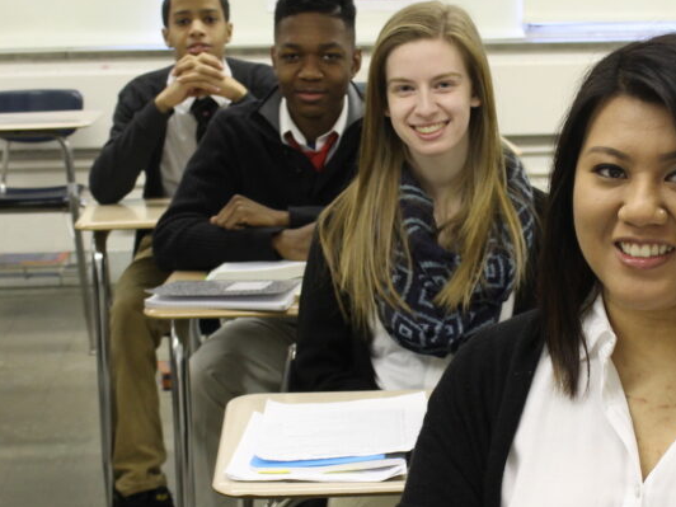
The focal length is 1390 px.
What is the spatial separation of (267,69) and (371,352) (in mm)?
1835

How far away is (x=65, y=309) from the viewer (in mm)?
6069

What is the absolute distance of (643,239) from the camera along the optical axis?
3.98 feet

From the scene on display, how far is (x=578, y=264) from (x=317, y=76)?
1.76 m

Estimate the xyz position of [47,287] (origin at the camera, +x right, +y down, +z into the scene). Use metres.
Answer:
(-1.34, 0.16, 6.54)

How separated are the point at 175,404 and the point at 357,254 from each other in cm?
64

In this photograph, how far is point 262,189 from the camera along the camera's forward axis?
10.2 ft

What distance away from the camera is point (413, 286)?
2.21 meters

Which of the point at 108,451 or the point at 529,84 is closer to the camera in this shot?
the point at 108,451

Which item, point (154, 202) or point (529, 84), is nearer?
point (154, 202)

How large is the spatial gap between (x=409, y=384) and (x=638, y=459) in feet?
3.37

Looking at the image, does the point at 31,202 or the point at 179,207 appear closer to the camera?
the point at 179,207

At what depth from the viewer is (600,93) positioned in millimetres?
1238

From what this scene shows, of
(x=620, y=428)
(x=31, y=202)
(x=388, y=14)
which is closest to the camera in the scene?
(x=620, y=428)

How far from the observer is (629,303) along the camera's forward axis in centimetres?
124

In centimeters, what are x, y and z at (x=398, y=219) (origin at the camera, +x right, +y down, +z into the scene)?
(10, -6, 224)

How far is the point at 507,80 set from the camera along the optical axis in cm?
636

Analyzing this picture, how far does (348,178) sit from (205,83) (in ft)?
2.08

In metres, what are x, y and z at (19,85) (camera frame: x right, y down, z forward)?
(-1.44, -0.76, 6.46)

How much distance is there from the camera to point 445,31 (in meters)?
2.34

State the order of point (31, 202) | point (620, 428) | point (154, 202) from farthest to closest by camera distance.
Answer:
point (31, 202) → point (154, 202) → point (620, 428)

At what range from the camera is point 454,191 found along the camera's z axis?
2.32 meters

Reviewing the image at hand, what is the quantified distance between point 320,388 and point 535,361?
3.21 feet
